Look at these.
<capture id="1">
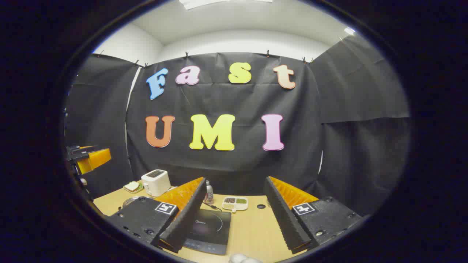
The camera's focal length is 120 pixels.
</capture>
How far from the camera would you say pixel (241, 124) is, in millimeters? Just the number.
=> 784
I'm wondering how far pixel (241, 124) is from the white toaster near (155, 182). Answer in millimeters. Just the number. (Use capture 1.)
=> 735
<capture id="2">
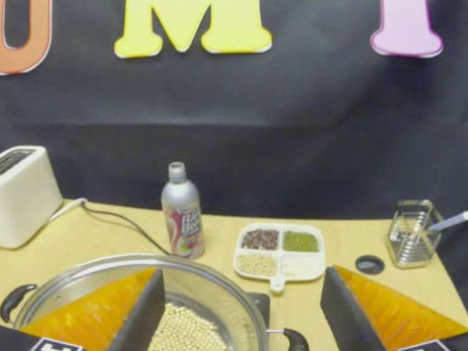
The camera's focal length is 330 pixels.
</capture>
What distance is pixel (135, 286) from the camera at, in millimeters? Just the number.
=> 135
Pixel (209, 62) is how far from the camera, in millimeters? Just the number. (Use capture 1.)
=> 864
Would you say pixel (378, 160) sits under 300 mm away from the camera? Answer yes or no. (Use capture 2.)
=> No
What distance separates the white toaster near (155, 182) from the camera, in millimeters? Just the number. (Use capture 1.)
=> 561
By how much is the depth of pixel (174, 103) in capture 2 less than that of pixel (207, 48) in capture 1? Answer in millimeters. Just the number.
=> 220
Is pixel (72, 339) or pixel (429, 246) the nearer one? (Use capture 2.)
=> pixel (72, 339)
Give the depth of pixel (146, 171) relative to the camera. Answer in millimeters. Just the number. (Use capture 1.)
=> 772
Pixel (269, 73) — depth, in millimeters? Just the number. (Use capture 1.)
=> 823
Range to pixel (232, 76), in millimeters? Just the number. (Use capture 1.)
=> 839
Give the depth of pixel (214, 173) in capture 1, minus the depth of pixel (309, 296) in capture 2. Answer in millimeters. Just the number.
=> 291
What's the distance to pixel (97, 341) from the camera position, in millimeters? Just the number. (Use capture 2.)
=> 87
